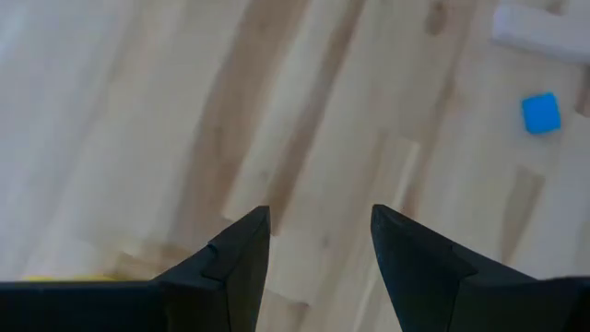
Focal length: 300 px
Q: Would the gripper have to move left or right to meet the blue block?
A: Right
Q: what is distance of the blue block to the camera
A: Roughly 25.9 centimeters
